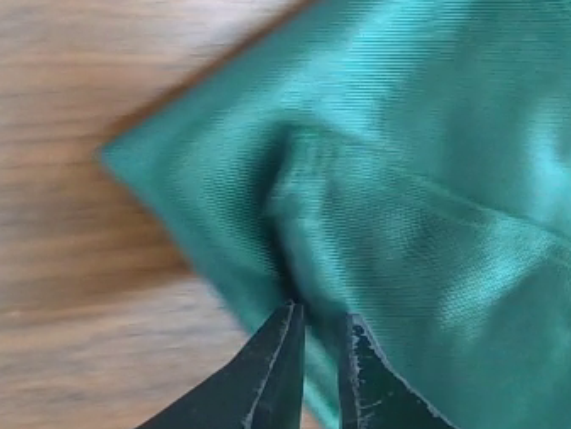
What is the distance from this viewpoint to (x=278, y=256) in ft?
0.53

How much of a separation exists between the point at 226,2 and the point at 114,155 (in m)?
0.04

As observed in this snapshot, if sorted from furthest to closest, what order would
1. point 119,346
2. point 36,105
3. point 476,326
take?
point 476,326
point 119,346
point 36,105

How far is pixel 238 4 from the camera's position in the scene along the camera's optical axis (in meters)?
0.14

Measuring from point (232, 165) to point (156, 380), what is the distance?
6.3cm

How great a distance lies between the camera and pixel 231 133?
147 millimetres

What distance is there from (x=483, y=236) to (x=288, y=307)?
6.6 centimetres

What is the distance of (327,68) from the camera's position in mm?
150

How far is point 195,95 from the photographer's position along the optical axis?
0.14m

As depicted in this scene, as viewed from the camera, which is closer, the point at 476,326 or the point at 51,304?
the point at 51,304

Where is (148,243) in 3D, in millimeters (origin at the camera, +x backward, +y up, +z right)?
(-159, -7, -32)

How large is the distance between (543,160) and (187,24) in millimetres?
105

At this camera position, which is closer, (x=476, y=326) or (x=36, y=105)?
(x=36, y=105)

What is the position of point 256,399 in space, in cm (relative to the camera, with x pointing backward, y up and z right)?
(-9.4, -2.6, -0.4)

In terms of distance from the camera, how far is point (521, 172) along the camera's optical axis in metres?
0.18

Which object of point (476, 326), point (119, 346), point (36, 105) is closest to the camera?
point (36, 105)

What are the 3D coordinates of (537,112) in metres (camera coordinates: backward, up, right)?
(-0.175, 0.028, 0.069)

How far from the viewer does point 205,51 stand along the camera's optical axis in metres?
0.14

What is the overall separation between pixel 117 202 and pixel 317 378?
0.231 feet

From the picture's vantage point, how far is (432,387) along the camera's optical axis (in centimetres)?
19.3

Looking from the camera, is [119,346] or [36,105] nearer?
[36,105]

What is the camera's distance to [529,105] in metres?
0.17
